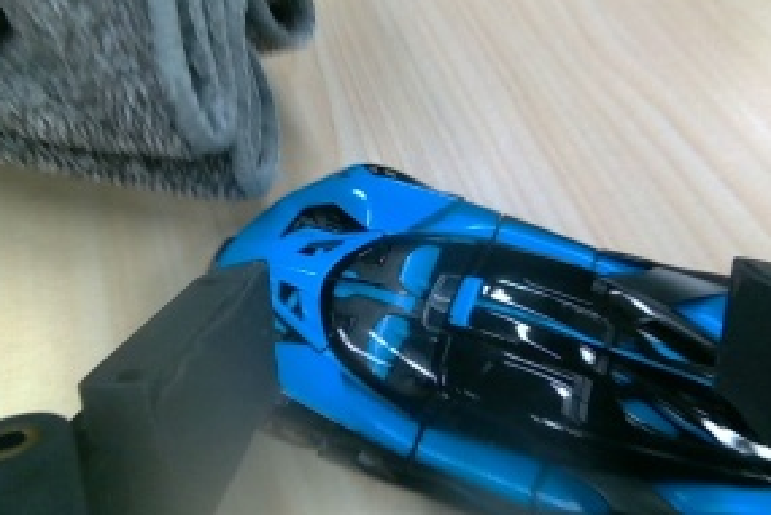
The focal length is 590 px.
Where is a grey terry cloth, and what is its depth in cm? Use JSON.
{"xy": [119, 95], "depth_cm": 10.9}
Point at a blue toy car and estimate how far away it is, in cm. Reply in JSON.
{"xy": [491, 365], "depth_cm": 11.4}
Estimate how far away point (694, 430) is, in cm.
11.3
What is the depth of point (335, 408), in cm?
11.7
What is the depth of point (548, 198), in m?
0.18
